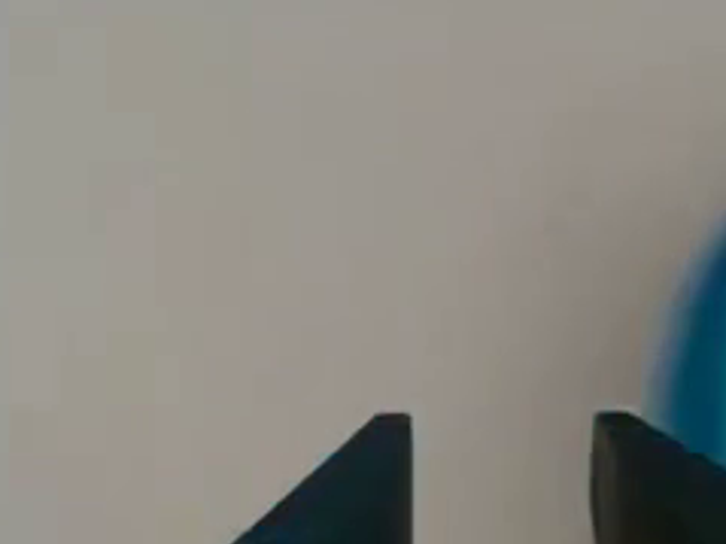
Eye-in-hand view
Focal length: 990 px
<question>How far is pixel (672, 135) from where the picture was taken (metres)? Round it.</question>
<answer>0.29 m</answer>
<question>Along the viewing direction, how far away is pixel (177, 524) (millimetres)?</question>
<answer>217 mm</answer>
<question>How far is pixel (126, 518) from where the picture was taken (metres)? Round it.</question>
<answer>0.22 m</answer>
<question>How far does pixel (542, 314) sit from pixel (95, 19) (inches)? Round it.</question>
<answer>7 in</answer>
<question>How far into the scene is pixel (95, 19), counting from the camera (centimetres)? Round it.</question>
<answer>33 cm</answer>
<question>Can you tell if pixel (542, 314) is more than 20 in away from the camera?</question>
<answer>no</answer>
